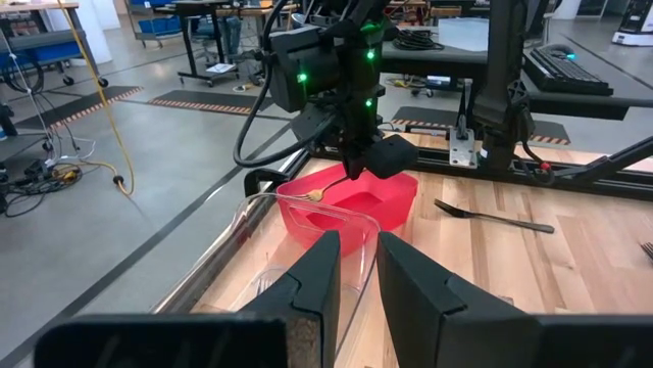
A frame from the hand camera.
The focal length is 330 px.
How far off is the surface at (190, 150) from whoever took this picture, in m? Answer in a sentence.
The surface at (190, 150) lies at roughly 2.620 metres from the camera.

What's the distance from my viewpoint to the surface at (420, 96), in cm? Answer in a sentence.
In camera coordinates, the surface at (420, 96) has a depth of 360.3 centimetres.

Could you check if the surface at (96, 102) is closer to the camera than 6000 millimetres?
Yes.

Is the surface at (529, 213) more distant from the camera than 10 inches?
Yes.

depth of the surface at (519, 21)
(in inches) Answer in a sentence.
The surface at (519, 21) sits 18.1 inches from the camera.

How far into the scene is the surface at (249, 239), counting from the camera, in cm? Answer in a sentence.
From the viewpoint of this photo, the surface at (249, 239) is 48.8 centimetres away.

